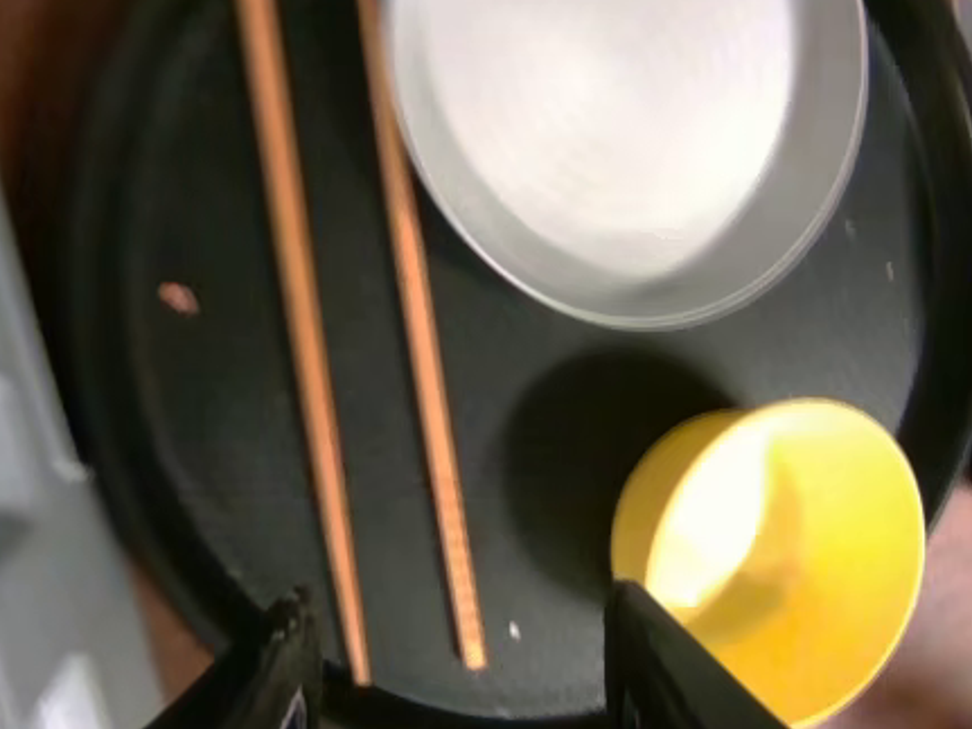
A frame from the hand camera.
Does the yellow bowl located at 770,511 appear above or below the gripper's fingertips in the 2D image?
Above.

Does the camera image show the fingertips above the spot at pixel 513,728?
Yes.

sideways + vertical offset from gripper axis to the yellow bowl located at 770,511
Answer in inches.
Right by 5.0 in, down by 4.6 in.

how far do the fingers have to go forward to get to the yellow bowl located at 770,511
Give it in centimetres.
Approx. 17.8 cm.

